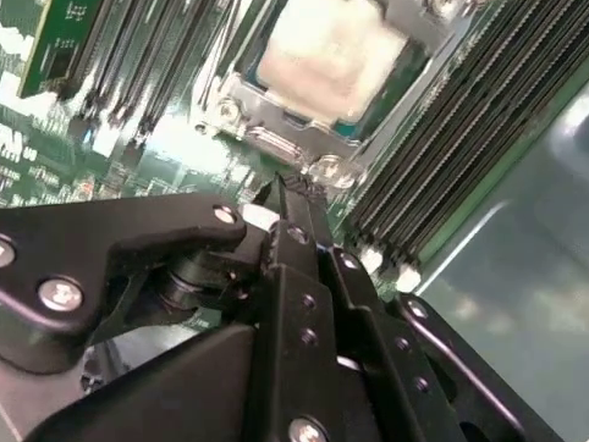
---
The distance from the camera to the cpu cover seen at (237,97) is 17.7 cm.
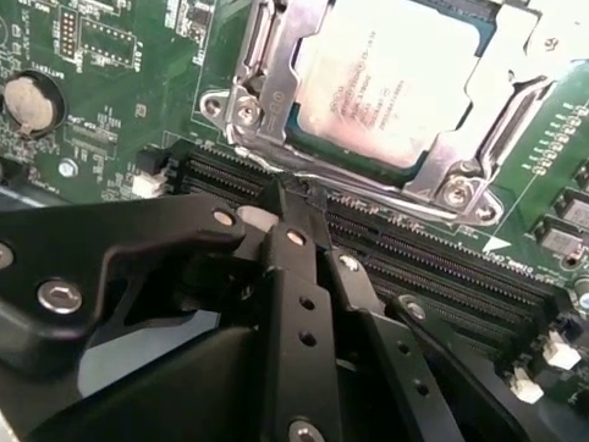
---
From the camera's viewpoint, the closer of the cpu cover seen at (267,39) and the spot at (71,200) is the cpu cover seen at (267,39).
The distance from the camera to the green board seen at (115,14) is 15.1 cm.
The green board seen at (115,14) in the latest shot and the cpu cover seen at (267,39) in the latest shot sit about 5.2 cm from each other.
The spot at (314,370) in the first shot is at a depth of 7.5 cm.
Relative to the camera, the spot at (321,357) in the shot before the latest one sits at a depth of 8.0 cm.
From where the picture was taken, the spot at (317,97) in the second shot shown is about 14.3 cm away.
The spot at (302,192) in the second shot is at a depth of 15.4 cm.
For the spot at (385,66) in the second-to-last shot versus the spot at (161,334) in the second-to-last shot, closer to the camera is the spot at (385,66) in the second-to-last shot.
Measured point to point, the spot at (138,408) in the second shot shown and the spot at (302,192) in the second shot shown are 10.1 cm apart.
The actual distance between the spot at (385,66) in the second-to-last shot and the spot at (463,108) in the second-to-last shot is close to 3.9 cm.
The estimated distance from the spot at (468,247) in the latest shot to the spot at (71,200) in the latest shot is 15.4 cm.
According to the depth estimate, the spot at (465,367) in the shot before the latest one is 10.7 cm from the camera.
